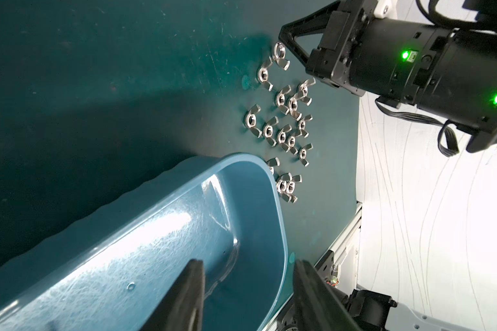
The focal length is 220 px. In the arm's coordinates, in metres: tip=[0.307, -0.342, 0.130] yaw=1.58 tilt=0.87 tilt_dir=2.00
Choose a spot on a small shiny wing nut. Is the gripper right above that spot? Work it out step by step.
Small shiny wing nut: pixel (280, 52)
Where the gripper would land: (143, 202)
Error right in the picture: about 0.173 m
Error up in the picture: about 0.137 m
Picture right, in the arm's axes = (cos(yaw), sin(yaw)) = (cos(1.58), sin(1.58)) = (-0.009, 1.000)
Picture up, in the arm's axes = (-sin(yaw), cos(yaw)) = (-1.000, -0.009)
Move = error right * picture right + error up * picture up = 0.173 * (-0.009, 1.000) + 0.137 * (-1.000, -0.009) = (-0.139, 0.172) m
New position = tip + move = (0.307, -0.342) + (-0.139, 0.172) = (0.168, -0.170) m
Length of the move = sqrt((-0.139)^2 + 0.172^2) = 0.221 m
Lined up (within 0.02 m)? 0.221 >= 0.02, so no
